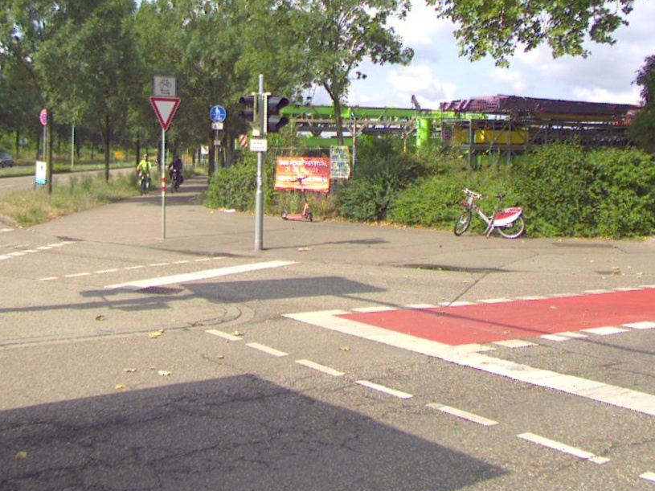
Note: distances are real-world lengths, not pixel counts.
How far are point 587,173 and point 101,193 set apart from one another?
20446 mm

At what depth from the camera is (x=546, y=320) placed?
361 inches

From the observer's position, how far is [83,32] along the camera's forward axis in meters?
24.7

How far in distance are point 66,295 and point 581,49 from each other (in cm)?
1531

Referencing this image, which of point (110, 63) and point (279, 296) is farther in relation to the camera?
point (110, 63)

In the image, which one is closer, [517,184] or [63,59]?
[517,184]

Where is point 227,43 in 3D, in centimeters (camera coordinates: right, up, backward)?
(-368, 713, -2879)

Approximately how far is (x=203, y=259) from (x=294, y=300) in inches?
219

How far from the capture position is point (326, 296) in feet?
34.2

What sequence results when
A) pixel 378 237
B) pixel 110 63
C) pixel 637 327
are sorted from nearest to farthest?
pixel 637 327 < pixel 378 237 < pixel 110 63

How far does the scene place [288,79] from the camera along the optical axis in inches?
810

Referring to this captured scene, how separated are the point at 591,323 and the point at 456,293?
2.43 meters

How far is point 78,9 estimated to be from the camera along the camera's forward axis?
25.3 metres

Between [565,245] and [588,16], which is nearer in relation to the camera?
[565,245]

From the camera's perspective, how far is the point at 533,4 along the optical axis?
70.5 feet

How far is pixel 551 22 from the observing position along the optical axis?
21.0m

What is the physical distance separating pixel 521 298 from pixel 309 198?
12823 millimetres

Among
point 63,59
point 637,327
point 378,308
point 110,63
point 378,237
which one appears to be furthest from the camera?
point 110,63

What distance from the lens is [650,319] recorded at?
379 inches

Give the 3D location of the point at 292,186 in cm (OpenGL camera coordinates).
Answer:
(-111, 177, -2475)

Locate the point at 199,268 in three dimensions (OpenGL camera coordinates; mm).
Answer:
(-2126, -380, -13116)

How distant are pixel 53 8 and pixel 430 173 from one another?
13158 millimetres

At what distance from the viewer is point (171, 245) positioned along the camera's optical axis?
16.8 meters
